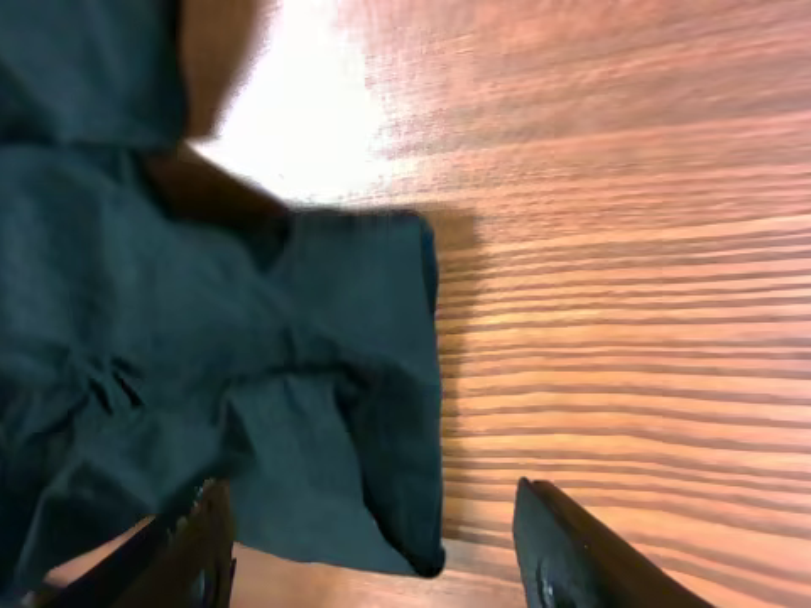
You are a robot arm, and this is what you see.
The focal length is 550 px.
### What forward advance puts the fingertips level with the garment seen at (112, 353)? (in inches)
6 in

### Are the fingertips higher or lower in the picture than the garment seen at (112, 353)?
Lower

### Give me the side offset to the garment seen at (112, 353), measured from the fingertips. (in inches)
Left 5 in

